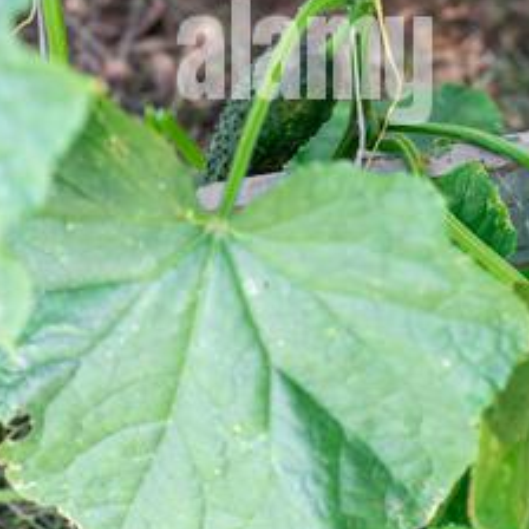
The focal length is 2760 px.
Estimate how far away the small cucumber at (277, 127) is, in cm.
103.9
